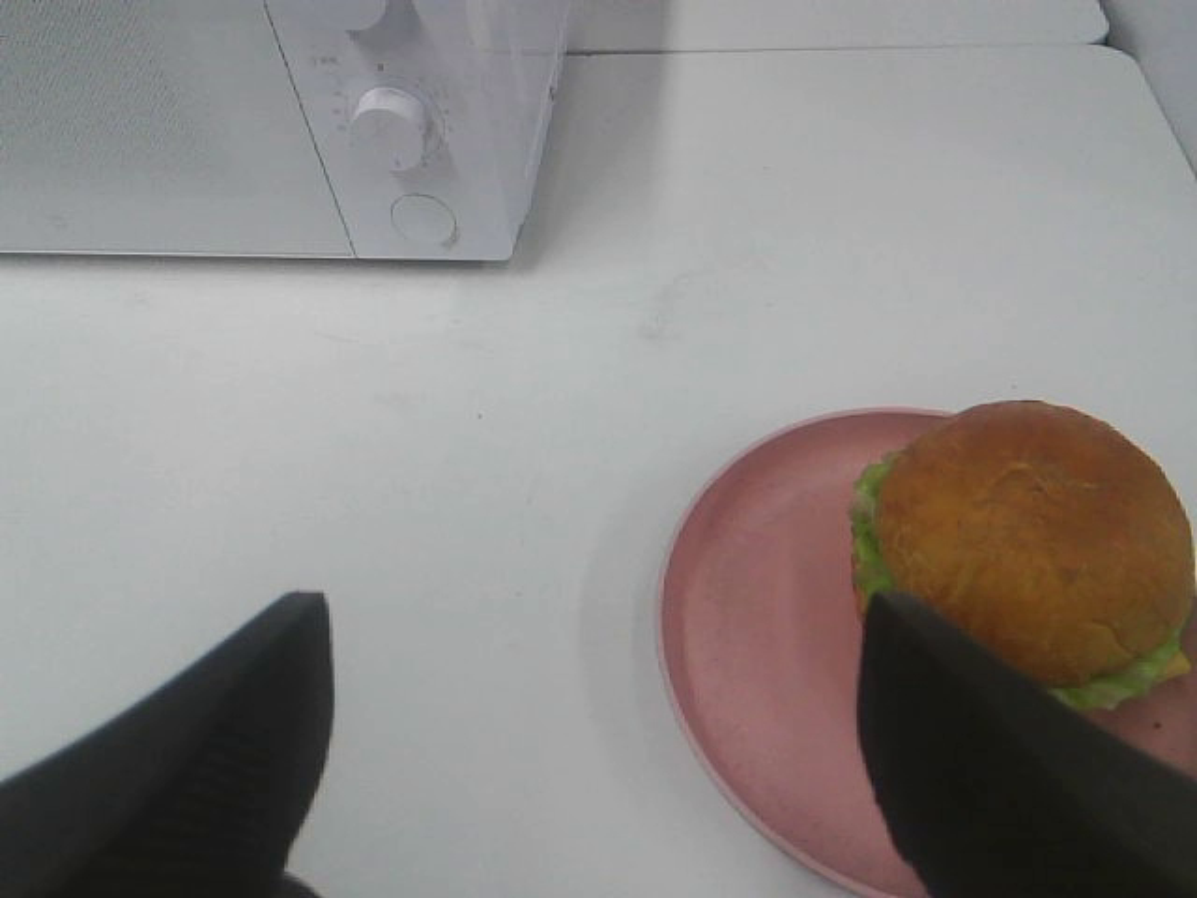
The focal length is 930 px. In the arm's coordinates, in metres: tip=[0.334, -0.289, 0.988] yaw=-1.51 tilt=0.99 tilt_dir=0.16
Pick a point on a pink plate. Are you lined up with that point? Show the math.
Pink plate: pixel (749, 637)
Going straight down, the gripper lands: below the picture
Offset right in the picture: about 0.032 m
Offset up in the picture: about 0.103 m
Picture right, in the arm's axes = (cos(yaw), sin(yaw)) = (cos(-1.51), sin(-1.51)) = (0.061, -0.998)
Picture up, in the arm's axes = (-sin(yaw), cos(yaw)) = (0.998, 0.061)
Move = offset right * picture right + offset up * picture up = 0.032 * (0.061, -0.998) + 0.103 * (0.998, 0.061) = (0.105, -0.026) m
New position = tip + move = (0.334, -0.289) + (0.105, -0.026) = (0.439, -0.315) m
Distance to move = sqrt(0.105^2 + (-0.026)^2) = 0.108 m
Lined up (within 0.02 m)? 0.108 >= 0.02, so no
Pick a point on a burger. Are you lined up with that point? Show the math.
Burger: pixel (1029, 534)
Going straight down, the gripper lands: below the picture
Offset right in the picture: about 0.115 m
Offset up in the picture: about 0.092 m
Picture right, in the arm's axes = (cos(yaw), sin(yaw)) = (cos(-1.51), sin(-1.51)) = (0.061, -0.998)
Picture up, in the arm's axes = (-sin(yaw), cos(yaw)) = (0.998, 0.061)
Move = offset right * picture right + offset up * picture up = 0.115 * (0.061, -0.998) + 0.092 * (0.998, 0.061) = (0.099, -0.109) m
New position = tip + move = (0.334, -0.289) + (0.099, -0.109) = (0.433, -0.398) m
Distance to move = sqrt(0.099^2 + (-0.109)^2) = 0.147 m
Lined up (within 0.02 m)? 0.147 >= 0.02, so no
